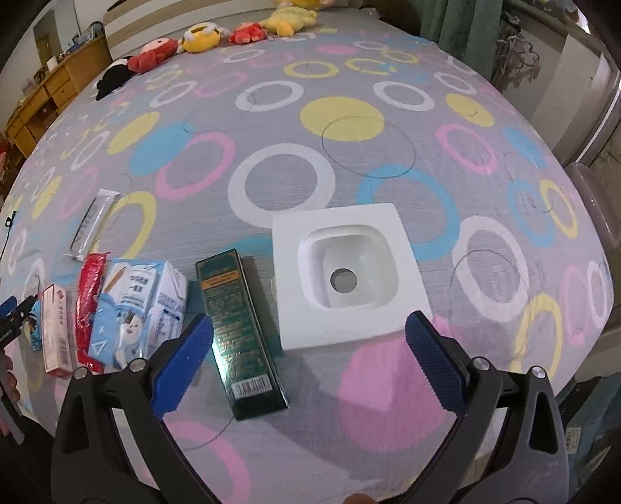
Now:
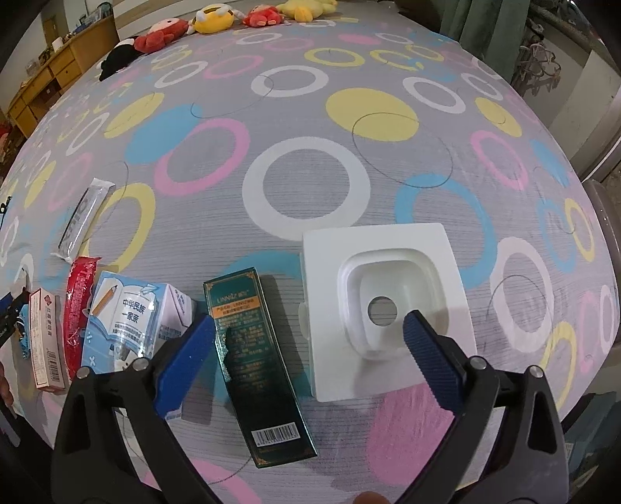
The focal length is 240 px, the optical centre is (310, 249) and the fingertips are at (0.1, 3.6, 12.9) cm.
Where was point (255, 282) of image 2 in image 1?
[236, 259]
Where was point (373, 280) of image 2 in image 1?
[335, 254]
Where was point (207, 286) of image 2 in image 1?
[198, 265]
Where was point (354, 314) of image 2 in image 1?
[316, 283]
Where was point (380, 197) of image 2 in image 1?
[344, 189]
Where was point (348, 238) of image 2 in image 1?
[308, 219]
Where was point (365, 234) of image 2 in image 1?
[322, 214]
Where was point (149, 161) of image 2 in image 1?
[149, 172]
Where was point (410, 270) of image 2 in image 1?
[365, 244]
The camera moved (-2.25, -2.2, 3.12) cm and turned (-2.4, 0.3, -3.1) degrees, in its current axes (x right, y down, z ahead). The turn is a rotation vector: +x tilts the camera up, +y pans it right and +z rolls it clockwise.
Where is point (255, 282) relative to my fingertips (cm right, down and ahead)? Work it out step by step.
In image 1: (236, 259)
Lens distortion: small
Corrected for the turn = (236, 259) rotated by (2.4, -0.3, 3.1) degrees = (234, 245)
Shift in y = 245 - 282 = -37 px
Pixels from centre = 245 - 249 = -4 px
Depth = (focal length * move down - pixels from centre * move ahead) / shift = (240 * (-2.2) - (-4) * 3.12) / (-37) = (-528 - (-12.48)) / (-37) = -515.52 / (-37) = 13.9 cm
Right of the camera = (x - centre x) * depth / focal length = (255 - 310) * 13.9 / 240 = -3.2 cm
Down from the camera = (y - centre y) * depth / focal length = (282 - 249) * 13.9 / 240 = 1.9 cm
Offset = (right, down, depth) - fingertips = (-3.2, 1.9, 13.9) - (0.1, 3.6, 12.9) = (-3.3, -1.7, 1.0) cm
Between the fingers? maybe
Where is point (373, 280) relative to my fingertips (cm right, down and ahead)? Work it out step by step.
In image 1: (335, 254)
Lens distortion: small
Corrected for the turn = (335, 254) rotated by (2.4, -0.3, 3.1) degrees = (334, 245)
Shift in x = 334 - 373 = -39 px
Pixels from centre = 334 - 310 = 24 px
Depth = (focal length * move right - pixels from centre * move ahead) / shift = (240 * (-2.25) - 24 * 3.12) / (-39) = (-540 - 74.88) / (-39) = -614.88 / (-39) = 15.8 cm
Right of the camera ~ 4.3 cm
Down from the camera ~ 2.1 cm
Offset = (right, down, depth) - fingertips = (4.3, 2.1, 15.8) - (0.1, 3.6, 12.9) = (4.2, -1.5, 2.9) cm
Between the fingers? no
